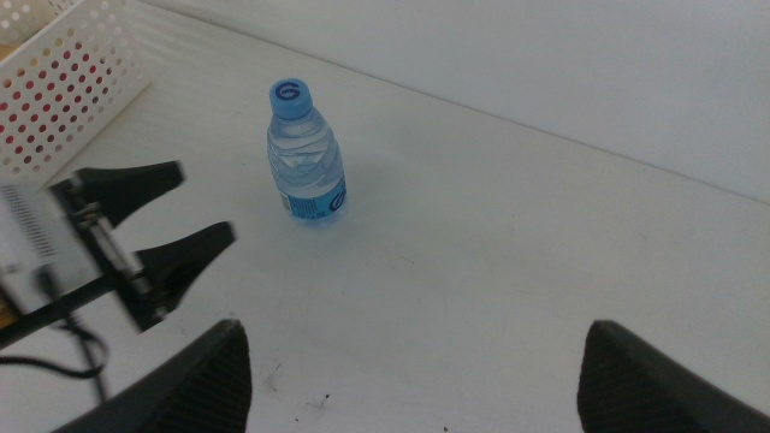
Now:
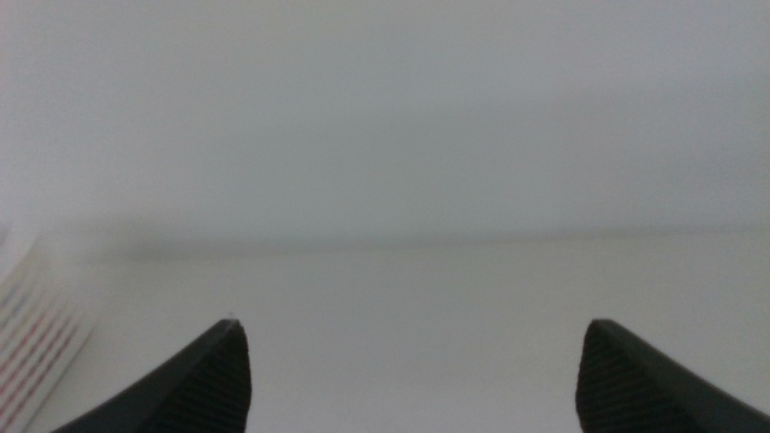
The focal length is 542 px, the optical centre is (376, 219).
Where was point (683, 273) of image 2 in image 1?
[743, 258]
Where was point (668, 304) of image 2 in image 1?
[718, 283]
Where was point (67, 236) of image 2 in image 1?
out of view
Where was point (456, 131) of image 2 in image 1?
[593, 38]
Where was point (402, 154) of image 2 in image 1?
[521, 41]
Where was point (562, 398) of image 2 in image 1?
hidden
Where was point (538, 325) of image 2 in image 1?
[589, 260]
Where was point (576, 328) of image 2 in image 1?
[625, 275]
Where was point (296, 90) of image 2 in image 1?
out of view
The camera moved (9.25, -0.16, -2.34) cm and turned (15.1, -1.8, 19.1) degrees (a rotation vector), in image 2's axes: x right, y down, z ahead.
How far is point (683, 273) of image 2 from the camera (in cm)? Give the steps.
Same point in image 1: (743, 258)
Lens distortion: small
With the camera's turn undone = (743, 258) rotated by (-15.1, 1.8, -19.1) degrees = (794, 273)
Parallax in x = 794 - 683 = 111 px
Pixels from centre = 794 - 376 = 418 px
Depth = (focal length × move right - pixels from centre × move ahead) / parallax = (542 × 9.25 - 418 × (-2.34)) / 111 = (5013.5 - (-978.12)) / 111 = 5991.62 / 111 = 54.0 cm
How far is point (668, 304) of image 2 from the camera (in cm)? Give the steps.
Same point in image 1: (718, 283)
Lens distortion: small
With the camera's turn undone = (718, 283) rotated by (-15.1, 1.8, -19.1) degrees = (783, 306)
Parallax in x = 783 - 668 = 115 px
Pixels from centre = 783 - 376 = 407 px
Depth = (focal length × move right - pixels from centre × move ahead) / parallax = (542 × 9.25 - 407 × (-2.34)) / 115 = (5013.5 - (-952.38)) / 115 = 5965.88 / 115 = 51.9 cm
